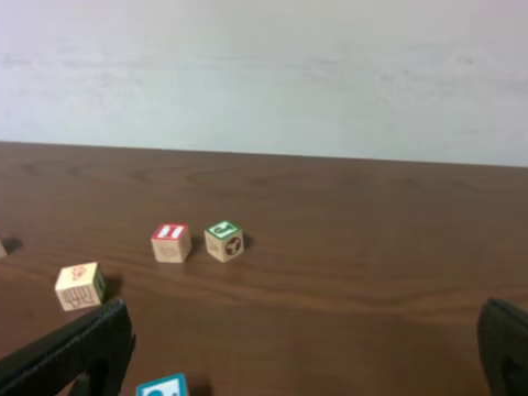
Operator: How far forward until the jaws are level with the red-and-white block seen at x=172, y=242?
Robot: 242 millimetres or so.
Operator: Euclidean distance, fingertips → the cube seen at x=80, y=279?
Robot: I'd put it at 294 millimetres.
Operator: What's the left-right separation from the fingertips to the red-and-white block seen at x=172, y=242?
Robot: Looks like 133 millimetres left.
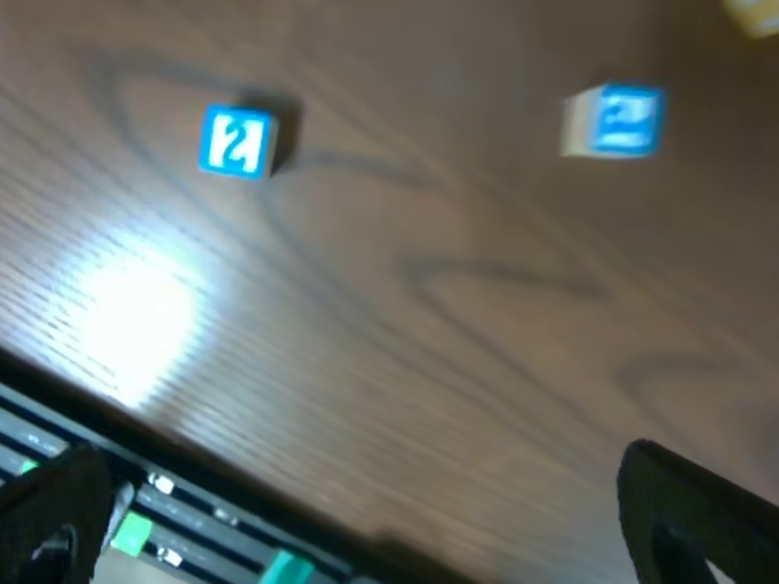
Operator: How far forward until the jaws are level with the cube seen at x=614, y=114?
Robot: 184 millimetres or so.
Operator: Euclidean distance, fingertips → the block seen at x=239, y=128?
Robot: I'd put it at 190 millimetres.
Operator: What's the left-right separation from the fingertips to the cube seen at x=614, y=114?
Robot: Looks like 119 millimetres right.
